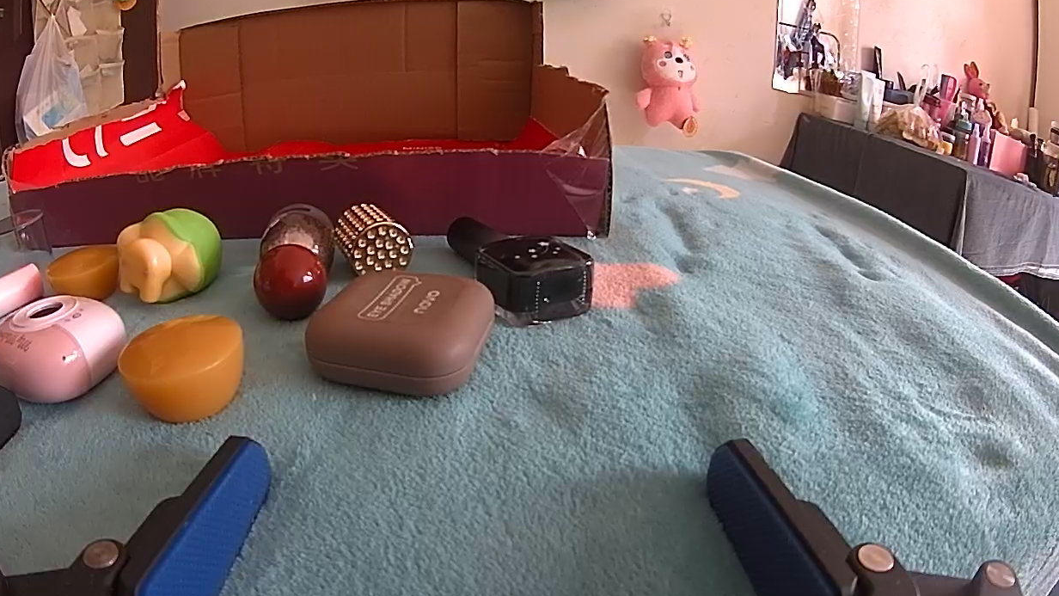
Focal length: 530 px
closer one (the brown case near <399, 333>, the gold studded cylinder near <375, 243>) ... brown case
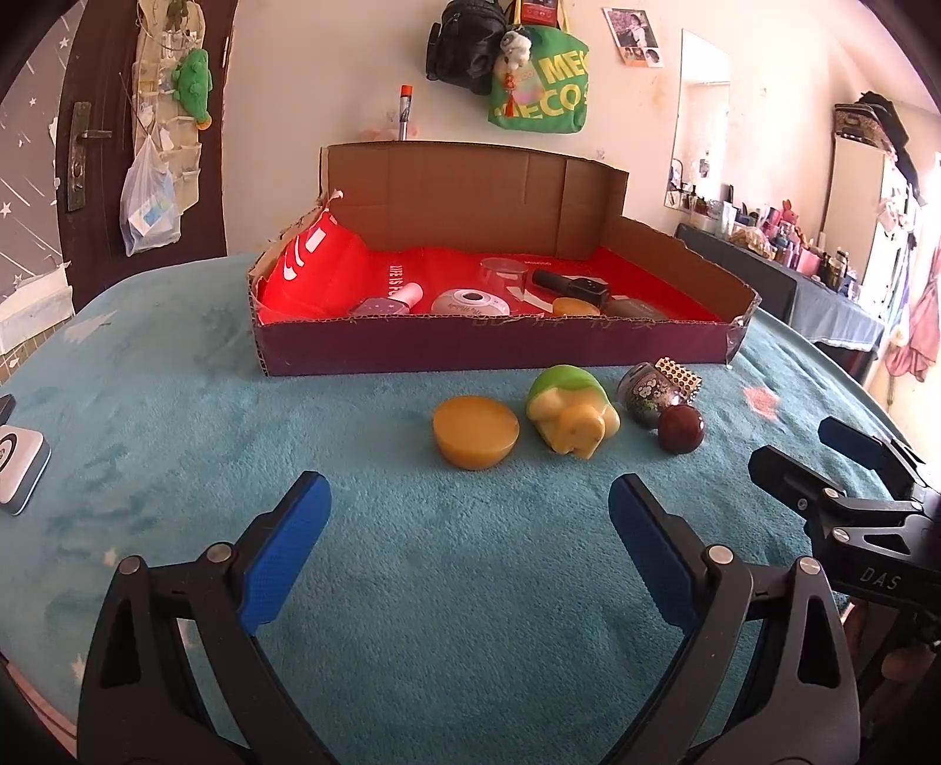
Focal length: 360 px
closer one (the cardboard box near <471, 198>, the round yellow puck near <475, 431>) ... round yellow puck
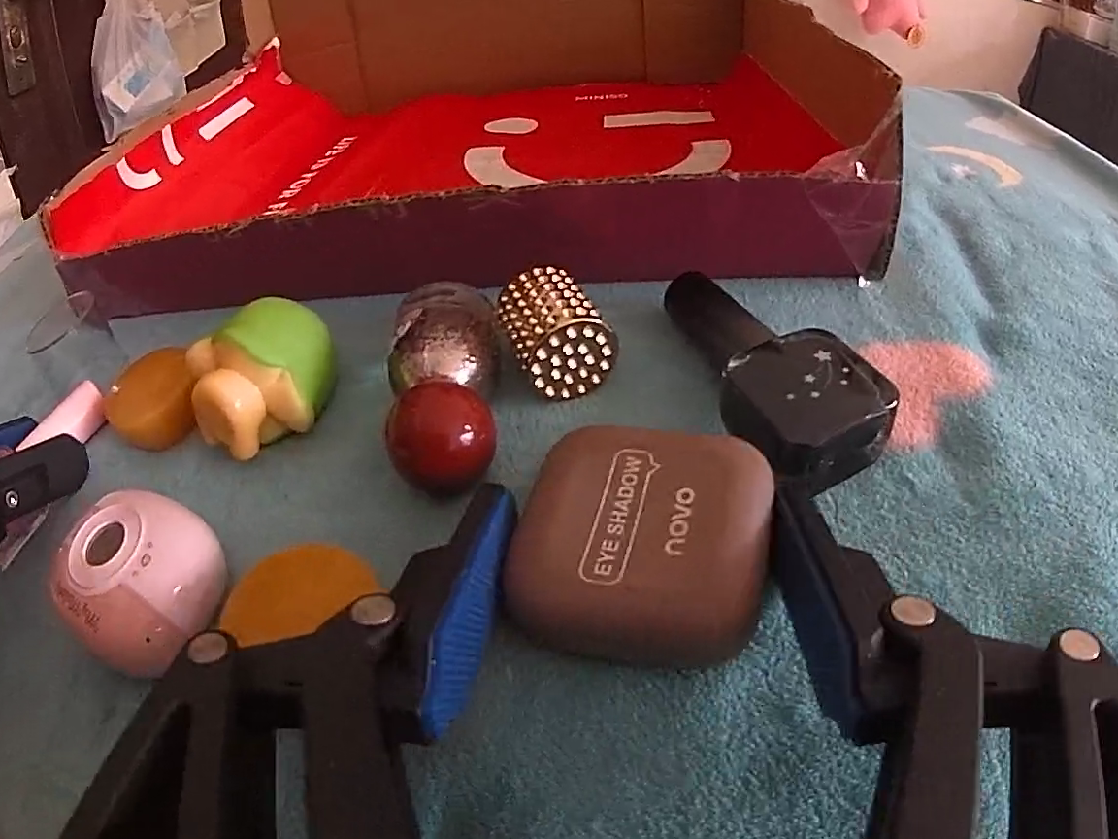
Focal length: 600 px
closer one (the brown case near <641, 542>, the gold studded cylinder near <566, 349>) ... brown case
